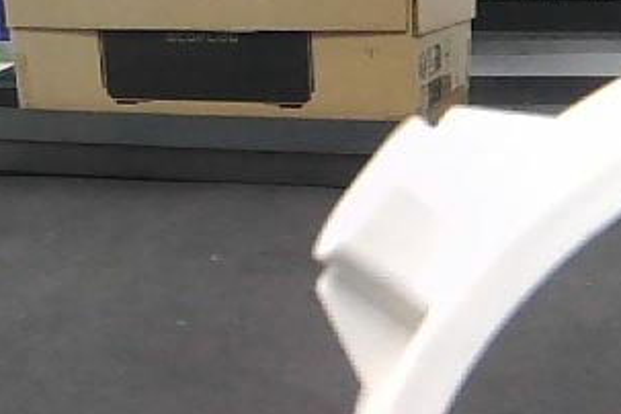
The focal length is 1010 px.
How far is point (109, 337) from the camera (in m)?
0.811
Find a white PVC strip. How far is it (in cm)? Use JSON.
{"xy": [466, 210], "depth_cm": 8.8}
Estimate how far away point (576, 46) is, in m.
1.686
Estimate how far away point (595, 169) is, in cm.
8.3
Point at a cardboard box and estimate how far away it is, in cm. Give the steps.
Pixel: (287, 5)
Edge pixels: (7, 6), (474, 6)
Size in pixels = 474 - 7 = 467 px
Real size: about 50.5 cm
Depth = focal length * real size / size in pixels = 1010 * 50.5 / 467 = 109.2 cm
